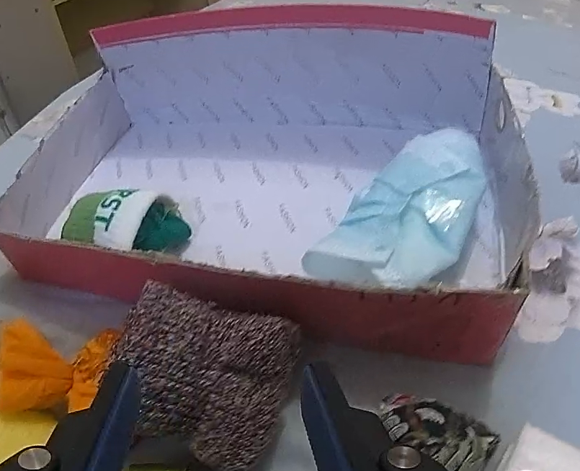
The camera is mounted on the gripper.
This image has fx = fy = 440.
Is pixel (347, 345) at less than 90 millimetres from the camera?
A) No B) Yes
A)
Identify whichever of the patterned black-and-white cloth at (438, 436) and pixel (399, 456) lies farther from the camera.
A) pixel (399, 456) B) the patterned black-and-white cloth at (438, 436)
B)
Camera-to-orange pom-pom at (38, 366) range?
A) 45 millimetres B) 82 millimetres C) 149 millimetres D) 271 millimetres
C)
Work out how far the light blue cloth at (408, 207) is from the camera's viewpoint.
A) 336 millimetres B) 116 millimetres C) 198 millimetres
C)
How far does the camera sit from the brown knitted roll at (214, 374)?
A) 15 millimetres B) 143 millimetres C) 68 millimetres D) 32 millimetres
B)
How far is the red cardboard box at (243, 287) from me, looking through this camera?
A) 171 millimetres B) 51 millimetres C) 94 millimetres
A)
Check whether the distance from the camera to the green-and-white rolled sock at (120, 221) is below 300 millimetres.
A) Yes B) No
A)
